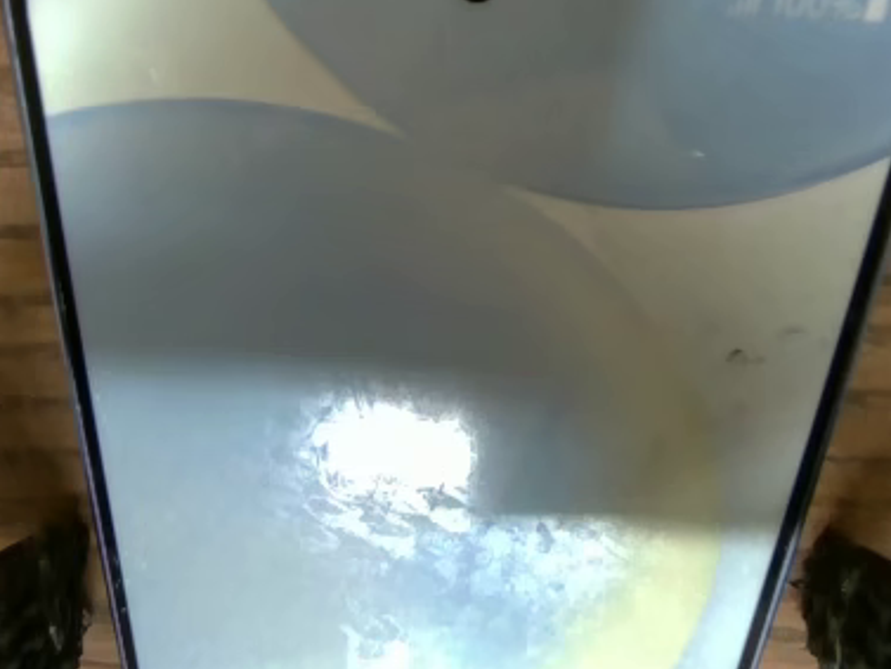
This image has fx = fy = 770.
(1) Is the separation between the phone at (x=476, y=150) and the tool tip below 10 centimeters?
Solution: Yes
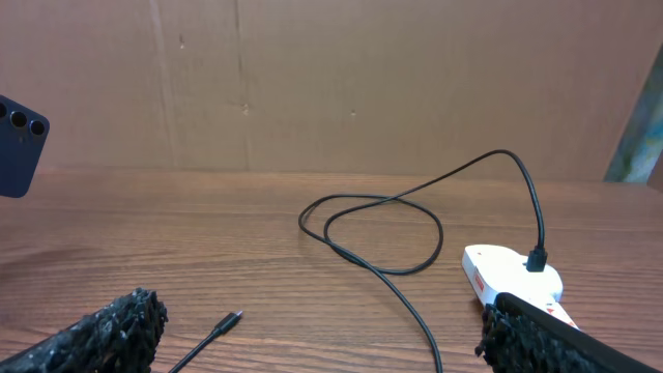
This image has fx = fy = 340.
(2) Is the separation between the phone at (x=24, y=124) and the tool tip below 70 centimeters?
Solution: Yes
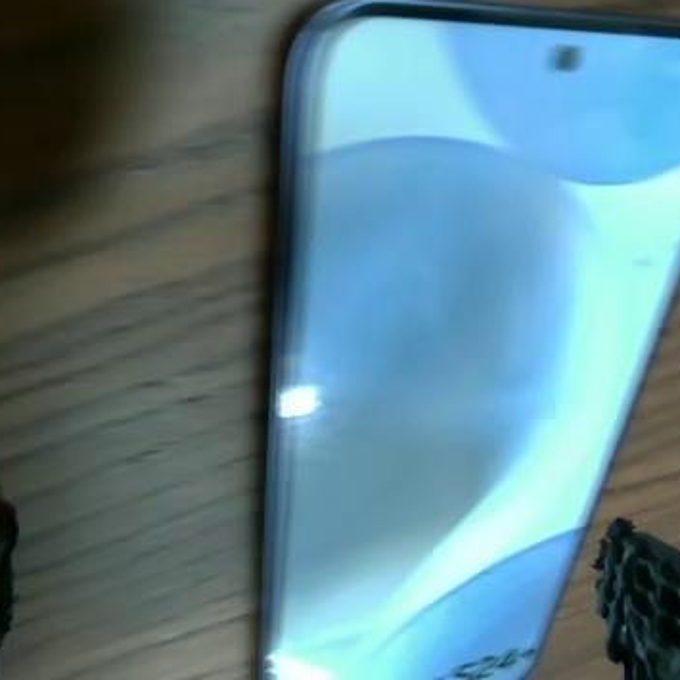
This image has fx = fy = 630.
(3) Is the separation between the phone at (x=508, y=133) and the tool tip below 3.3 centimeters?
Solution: No
